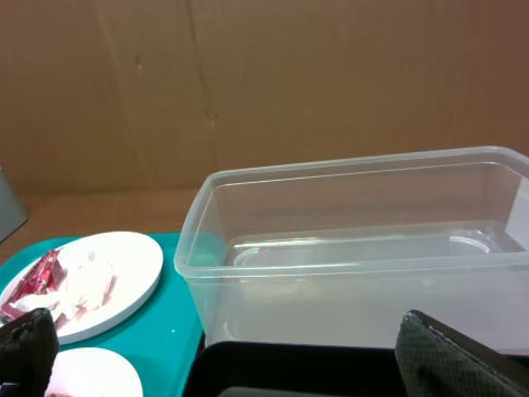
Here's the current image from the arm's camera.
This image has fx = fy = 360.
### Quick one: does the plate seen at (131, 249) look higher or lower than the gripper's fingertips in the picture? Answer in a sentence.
In the picture, the plate seen at (131, 249) appears higher than the gripper's fingertips.

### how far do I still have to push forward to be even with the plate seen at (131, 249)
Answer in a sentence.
The gripper's remaining advance to be level with the plate seen at (131, 249) is 0.327 m.

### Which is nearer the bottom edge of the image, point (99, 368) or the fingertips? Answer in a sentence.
Point (99, 368) is closer to the bottom edge than the fingertips.

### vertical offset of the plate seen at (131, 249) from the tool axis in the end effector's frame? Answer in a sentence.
For the arm to point straight at the plate seen at (131, 249), its up/down shift in the end effector's frame is 0.187 m down.

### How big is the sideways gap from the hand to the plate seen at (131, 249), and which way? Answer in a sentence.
Laterally, the plate seen at (131, 249) lies away from the gripper tips by 0.125 m left.

